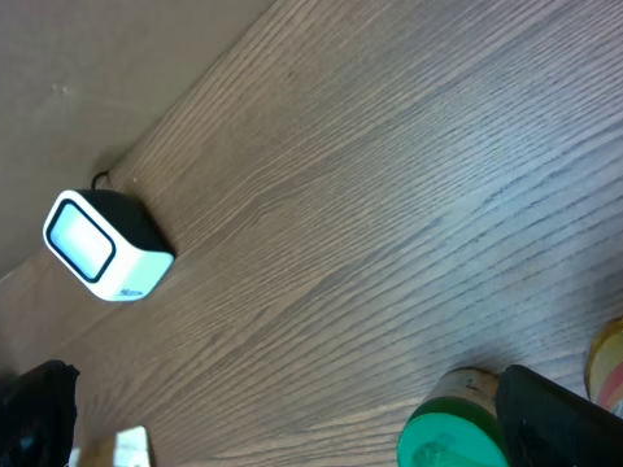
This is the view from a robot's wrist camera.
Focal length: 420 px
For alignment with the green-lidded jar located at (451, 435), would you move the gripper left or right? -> Right
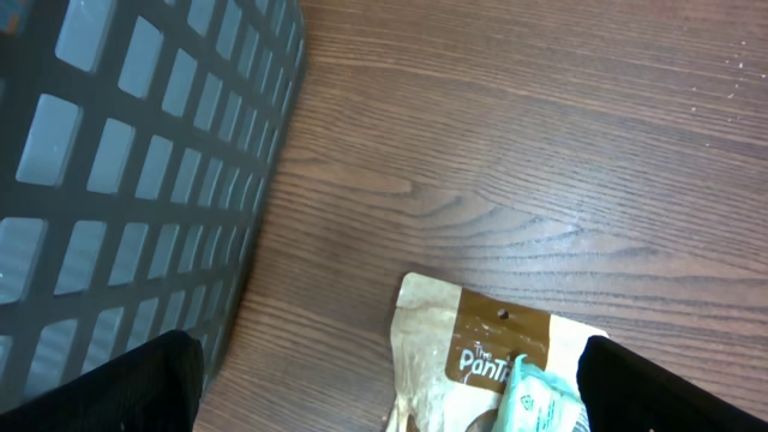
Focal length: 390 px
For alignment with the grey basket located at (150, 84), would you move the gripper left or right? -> Left
